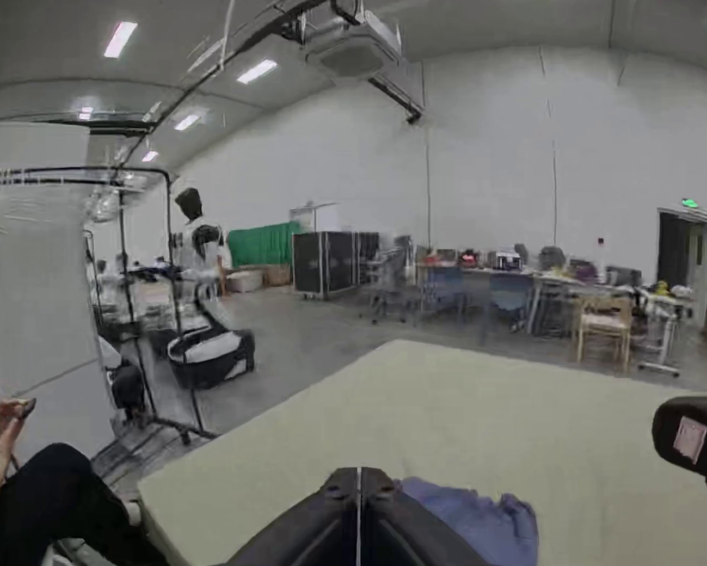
Query: What's the depth to pixel (x=348, y=300), in centimeters? Format: JSON
Result: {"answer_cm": 577}
Query: Please report the distance between the lens and pixel (x=584, y=368). Measure in centimeters. Format: JSON
Result: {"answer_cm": 231}
Query: If I'm looking through this camera, how far away is pixel (x=384, y=299), in centimeters? Format: JSON
Result: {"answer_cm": 429}
Query: I'd like to know the distance between pixel (x=543, y=125) and pixel (x=384, y=299). Measure in centimeters. Format: JSON
Result: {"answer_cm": 468}
Query: Based on this photo, what's the distance between pixel (x=584, y=368) and pixel (x=348, y=300), in centimeters? Format: JSON
Result: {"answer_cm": 417}
Query: Of pixel (x=355, y=425) and pixel (x=505, y=185), which is a longer way from the camera? Format: JSON
Result: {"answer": "pixel (x=505, y=185)"}
Query: At what distance from the camera does pixel (x=543, y=125) appear, in centimeters? Format: JSON
Result: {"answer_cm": 484}
Query: Estimate depth: pixel (x=456, y=314). Measure in centimeters. Format: JSON
Result: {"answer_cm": 456}
